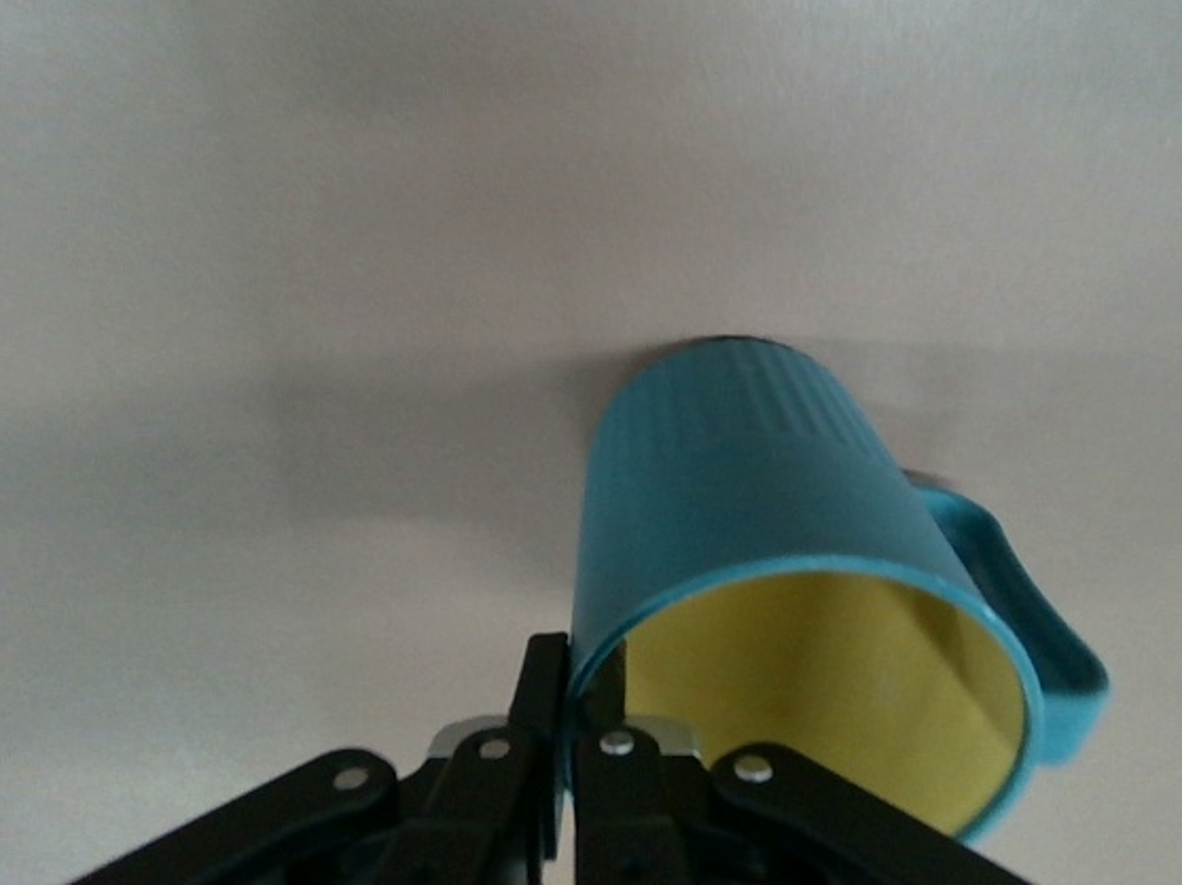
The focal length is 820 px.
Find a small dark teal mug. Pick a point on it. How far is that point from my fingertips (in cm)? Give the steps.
Where the fingertips would meet: pixel (576, 678), depth ~ 16.4 cm
Small dark teal mug: pixel (797, 598), depth ~ 21.6 cm
Ahead = object depth - fingertip depth = 21.6 - 16.4 = 5.2 cm
Right of the fingertips ~ 5.5 cm
Down from the fingertips ~ -0.2 cm
Distance = sqrt(ahead**2 + right**2 + down**2) = sqrt(5.2**2 + 5.5**2 + (-0.2)**2) = 7.6 cm
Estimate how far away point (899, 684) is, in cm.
18.3
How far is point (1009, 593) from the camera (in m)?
0.199
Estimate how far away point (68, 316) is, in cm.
20.4
